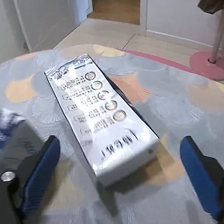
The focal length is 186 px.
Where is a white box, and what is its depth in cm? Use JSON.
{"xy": [104, 120], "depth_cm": 14.8}
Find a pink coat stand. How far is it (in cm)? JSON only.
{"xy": [221, 29], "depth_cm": 117.6}
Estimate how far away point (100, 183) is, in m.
0.146
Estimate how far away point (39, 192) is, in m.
0.075
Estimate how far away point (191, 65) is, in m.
1.389
